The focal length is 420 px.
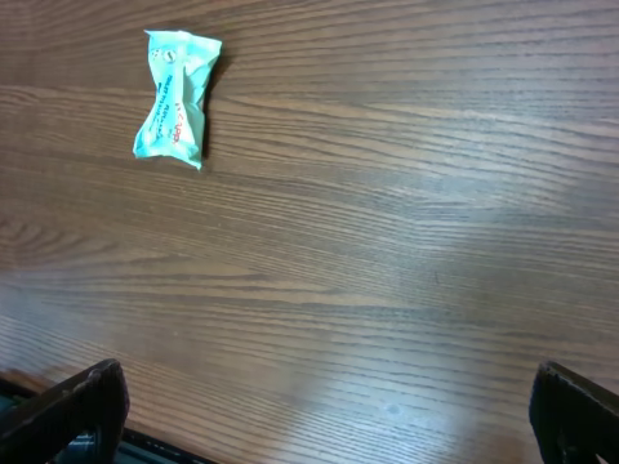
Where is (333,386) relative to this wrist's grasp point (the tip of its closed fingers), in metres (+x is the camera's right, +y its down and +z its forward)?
(0.018, 0.106, 0.285)

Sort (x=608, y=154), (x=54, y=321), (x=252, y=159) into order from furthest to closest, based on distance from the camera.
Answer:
(x=54, y=321) → (x=252, y=159) → (x=608, y=154)

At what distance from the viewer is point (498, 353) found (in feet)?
1.08

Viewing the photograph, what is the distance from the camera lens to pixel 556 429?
0.08 meters

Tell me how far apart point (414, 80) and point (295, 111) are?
0.354 feet

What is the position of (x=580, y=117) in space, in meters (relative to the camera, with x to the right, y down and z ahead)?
(0.202, -0.085, 0.300)

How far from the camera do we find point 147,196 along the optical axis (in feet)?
1.46

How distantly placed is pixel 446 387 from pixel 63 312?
43.2cm

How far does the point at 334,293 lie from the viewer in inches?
14.81

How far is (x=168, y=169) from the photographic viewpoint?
1.427 feet

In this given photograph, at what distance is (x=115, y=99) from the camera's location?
45.5cm

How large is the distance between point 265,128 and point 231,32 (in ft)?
0.33

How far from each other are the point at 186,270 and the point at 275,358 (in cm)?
12.9

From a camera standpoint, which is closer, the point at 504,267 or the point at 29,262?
the point at 504,267

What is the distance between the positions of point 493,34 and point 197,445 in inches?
18.60

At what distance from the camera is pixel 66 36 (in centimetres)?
47.5

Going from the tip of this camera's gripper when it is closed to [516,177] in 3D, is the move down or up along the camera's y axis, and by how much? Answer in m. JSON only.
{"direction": "up", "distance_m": 0.077}

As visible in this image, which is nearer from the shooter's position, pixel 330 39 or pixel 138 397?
pixel 330 39

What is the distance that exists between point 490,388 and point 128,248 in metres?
0.38

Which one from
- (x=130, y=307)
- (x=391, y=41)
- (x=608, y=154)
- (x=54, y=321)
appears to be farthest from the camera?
(x=54, y=321)

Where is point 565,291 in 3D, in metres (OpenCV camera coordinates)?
(0.195, 0.046, 0.309)

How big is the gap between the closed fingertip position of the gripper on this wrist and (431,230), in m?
0.27

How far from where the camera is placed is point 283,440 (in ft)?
1.32

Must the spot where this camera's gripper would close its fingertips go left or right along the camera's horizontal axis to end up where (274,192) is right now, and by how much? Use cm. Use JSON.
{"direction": "left", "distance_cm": 3.6}

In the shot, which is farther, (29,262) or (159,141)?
(29,262)

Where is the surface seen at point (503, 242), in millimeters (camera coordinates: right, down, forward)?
(153, 9, 323)

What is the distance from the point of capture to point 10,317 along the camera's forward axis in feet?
1.75
